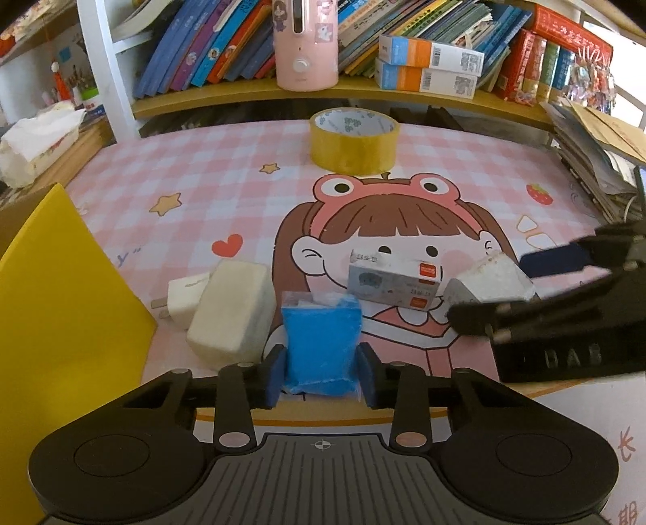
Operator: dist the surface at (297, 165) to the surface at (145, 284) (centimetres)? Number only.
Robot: 18.3
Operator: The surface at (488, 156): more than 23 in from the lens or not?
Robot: nope
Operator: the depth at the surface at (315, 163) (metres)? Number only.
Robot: 0.290
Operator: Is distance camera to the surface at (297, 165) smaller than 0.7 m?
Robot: yep
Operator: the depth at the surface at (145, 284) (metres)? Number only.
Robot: 0.200
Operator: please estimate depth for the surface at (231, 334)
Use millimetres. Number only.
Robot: 134
